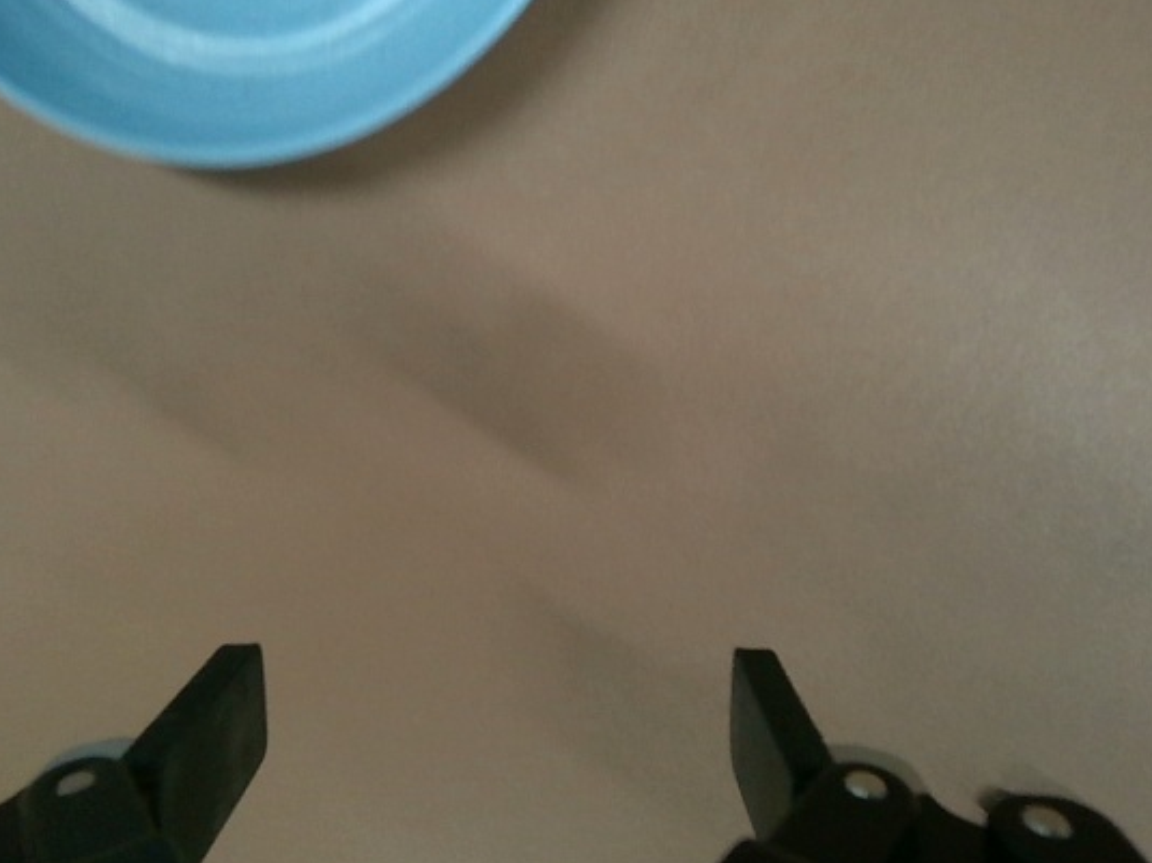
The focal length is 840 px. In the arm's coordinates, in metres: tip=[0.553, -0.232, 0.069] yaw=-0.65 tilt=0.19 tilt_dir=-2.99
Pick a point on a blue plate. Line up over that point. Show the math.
Blue plate: pixel (181, 9)
Going straight down, the gripper lands at: (549, 541)
Gap right in the picture ≈ -0.090 m
Gap up in the picture ≈ 0.144 m
Picture right, in the arm's axes = (cos(yaw), sin(yaw)) = (cos(-0.65), sin(-0.65)) = (0.796, -0.605)
Picture up, in the arm's axes = (-sin(yaw), cos(yaw)) = (0.605, 0.796)
Move = gap right · picture right + gap up · picture up = -0.090 · (0.796, -0.605) + 0.144 · (0.605, 0.796) = (0.015, 0.169) m
Goal = tip + move = (0.553, -0.232) + (0.015, 0.169) = (0.568, -0.063) m
Length of the move = √(0.015² + 0.169²) = 0.170 m
Already lined up (within 0.02 m)? 0.170 ≥ 0.02, so no
